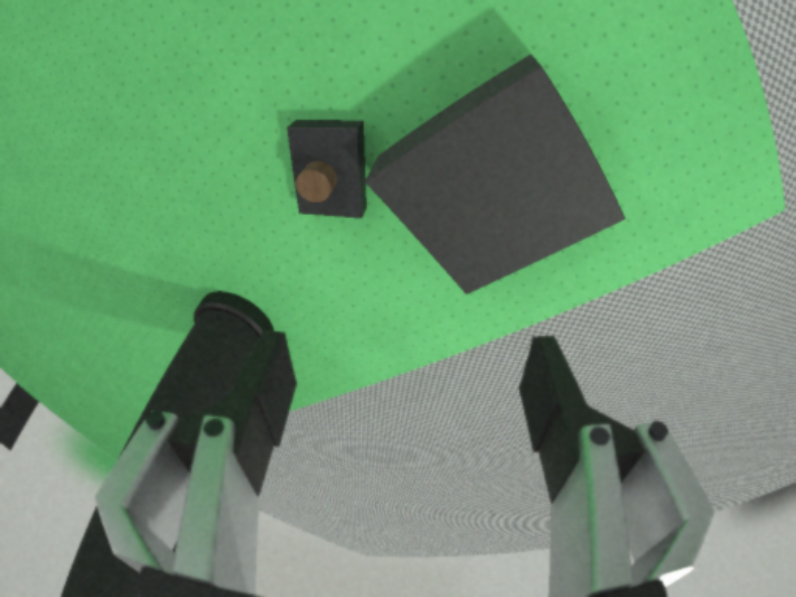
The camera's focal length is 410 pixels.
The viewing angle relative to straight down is 44 degrees.
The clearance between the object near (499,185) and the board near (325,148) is 0.009 meters.
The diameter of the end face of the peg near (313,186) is 0.024 meters.
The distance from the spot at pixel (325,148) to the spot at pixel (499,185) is 0.112 meters.
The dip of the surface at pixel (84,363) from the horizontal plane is 0 degrees.
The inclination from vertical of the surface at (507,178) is 90 degrees.
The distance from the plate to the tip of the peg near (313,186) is 0.014 meters.
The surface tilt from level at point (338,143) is 0 degrees.
